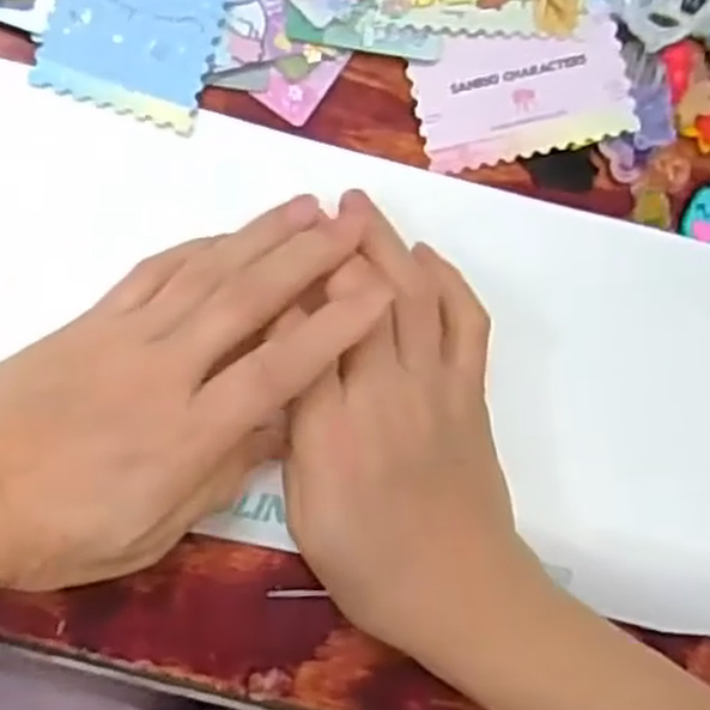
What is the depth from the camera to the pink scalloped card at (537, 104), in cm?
37.7
